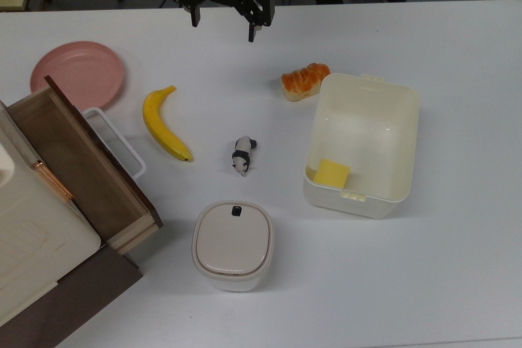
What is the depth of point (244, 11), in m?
0.637
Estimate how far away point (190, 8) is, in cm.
66.4
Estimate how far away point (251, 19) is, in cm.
65.3
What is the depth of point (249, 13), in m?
0.643
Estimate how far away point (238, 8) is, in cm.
63.3
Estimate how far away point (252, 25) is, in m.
0.664
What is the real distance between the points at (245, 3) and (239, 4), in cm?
2.5
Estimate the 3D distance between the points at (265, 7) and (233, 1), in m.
0.045
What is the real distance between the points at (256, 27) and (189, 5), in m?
0.104
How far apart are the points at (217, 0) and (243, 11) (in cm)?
4.2
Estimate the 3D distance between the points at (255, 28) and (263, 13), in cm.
4.2
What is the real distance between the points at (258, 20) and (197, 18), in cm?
10.8
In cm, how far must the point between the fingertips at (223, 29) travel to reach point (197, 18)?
4.4
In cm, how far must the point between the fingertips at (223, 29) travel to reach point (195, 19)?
4.5
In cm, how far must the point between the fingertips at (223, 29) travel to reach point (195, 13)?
5.0
